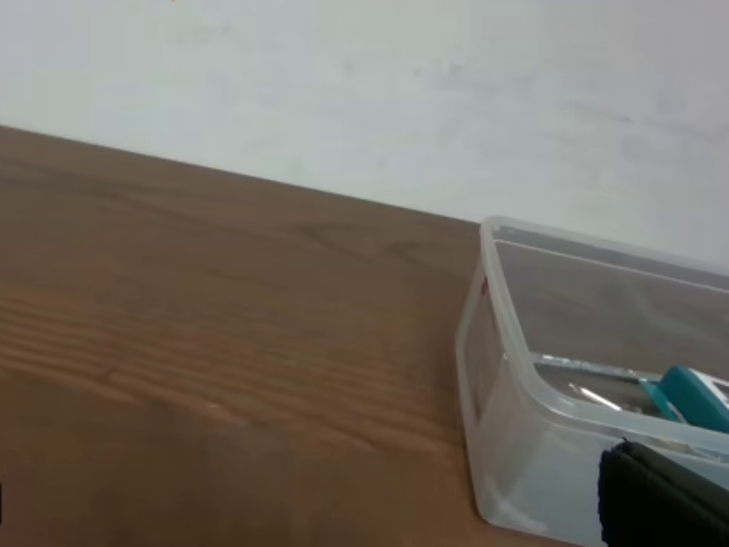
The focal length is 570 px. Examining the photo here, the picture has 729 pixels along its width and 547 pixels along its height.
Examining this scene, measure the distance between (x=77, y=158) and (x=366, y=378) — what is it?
0.388m

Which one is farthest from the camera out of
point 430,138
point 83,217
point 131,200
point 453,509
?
point 430,138

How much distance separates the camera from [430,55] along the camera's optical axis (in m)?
0.540

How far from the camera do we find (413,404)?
36.4cm

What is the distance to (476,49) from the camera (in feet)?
1.761

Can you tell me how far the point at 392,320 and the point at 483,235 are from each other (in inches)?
4.06

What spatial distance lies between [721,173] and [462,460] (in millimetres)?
456

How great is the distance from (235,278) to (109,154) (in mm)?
255

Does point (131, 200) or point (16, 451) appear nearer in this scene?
point (16, 451)

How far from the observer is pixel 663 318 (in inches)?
17.26

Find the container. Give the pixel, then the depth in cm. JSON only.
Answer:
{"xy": [523, 467], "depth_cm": 27.6}

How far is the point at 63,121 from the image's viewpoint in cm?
57.9

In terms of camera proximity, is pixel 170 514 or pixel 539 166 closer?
pixel 170 514

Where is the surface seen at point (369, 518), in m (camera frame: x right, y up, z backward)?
(0.002, -0.123, -0.285)

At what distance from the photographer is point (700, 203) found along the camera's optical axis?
0.618 metres

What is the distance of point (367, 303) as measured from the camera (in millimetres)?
451

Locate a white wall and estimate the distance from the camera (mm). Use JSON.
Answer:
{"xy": [457, 65], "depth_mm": 544}

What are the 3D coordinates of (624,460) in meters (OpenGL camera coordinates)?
(0.039, -0.028, -0.089)

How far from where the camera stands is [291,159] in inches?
23.48
